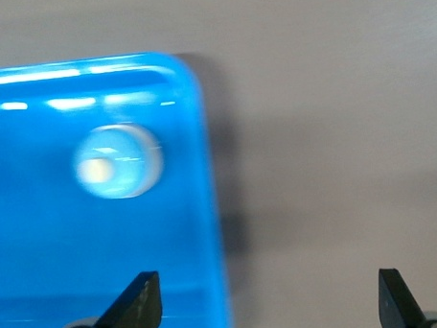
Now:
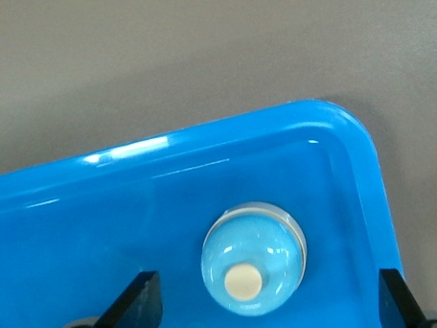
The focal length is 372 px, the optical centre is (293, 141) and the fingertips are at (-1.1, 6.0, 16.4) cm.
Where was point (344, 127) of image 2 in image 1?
[178, 73]
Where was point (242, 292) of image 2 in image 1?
[94, 177]
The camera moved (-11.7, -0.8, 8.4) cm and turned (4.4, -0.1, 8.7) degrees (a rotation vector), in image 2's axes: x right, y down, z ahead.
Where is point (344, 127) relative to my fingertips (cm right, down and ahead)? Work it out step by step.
Same point in image 1: (178, 73)
Lens distortion: small
Without the rotation = (178, 73) rotated by (-4.4, 0.1, -8.7) degrees = (173, 120)
Disparity in x = 173 - 344 = -171 px
Pixels from centre = 173 - 293 = -120 px
Depth = (focal length * move right - pixels from centre * move ahead) / disparity = (372 * (-11.7) - (-120) * 8.4) / (-171) = (-4352.4 - (-1008)) / (-171) = -3344.4 / (-171) = 19.6 cm
Right of the camera = (x - centre x) * depth / focal length = (344 - 293) * 19.6 / 372 = 2.7 cm
Down from the camera = (y - centre y) * depth / focal length = (127 - 141) * 19.6 / 372 = -0.7 cm
From the fingertips = (right, down, depth) - fingertips = (2.7, -0.7, 19.6) - (-1.1, 6.0, 16.4) = (3.8, -6.7, 3.2) cm
Between the fingers? no
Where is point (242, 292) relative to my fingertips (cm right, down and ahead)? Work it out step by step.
Same point in image 1: (94, 177)
Lens distortion: small
Without the rotation = (94, 177) rotated by (-4.4, 0.1, -8.7) degrees = (102, 236)
Disparity in x = 102 - 242 = -140 px
Pixels from centre = 102 - 293 = -191 px
Depth = (focal length * move right - pixels from centre * move ahead) / disparity = (372 * (-11.7) - (-191) * 8.4) / (-140) = (-4352.4 - (-1604.4)) / (-140) = -2748 / (-140) = 19.6 cm
Right of the camera = (x - centre x) * depth / focal length = (242 - 293) * 19.6 / 372 = -2.7 cm
Down from the camera = (y - centre y) * depth / focal length = (292 - 141) * 19.6 / 372 = 8.0 cm
From the fingertips = (right, down, depth) - fingertips = (-2.7, 8.0, 19.6) - (-1.1, 6.0, 16.4) = (-1.6, 2.0, 3.2) cm
Between the fingers? no
